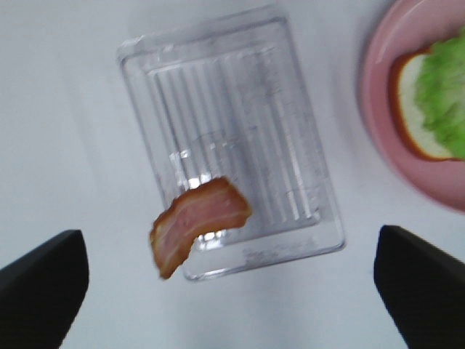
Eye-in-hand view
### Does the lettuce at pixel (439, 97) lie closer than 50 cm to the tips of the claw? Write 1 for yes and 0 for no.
1

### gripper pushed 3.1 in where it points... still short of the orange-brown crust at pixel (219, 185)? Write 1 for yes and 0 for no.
1

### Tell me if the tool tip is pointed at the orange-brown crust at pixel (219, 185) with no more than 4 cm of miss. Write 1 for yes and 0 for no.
0

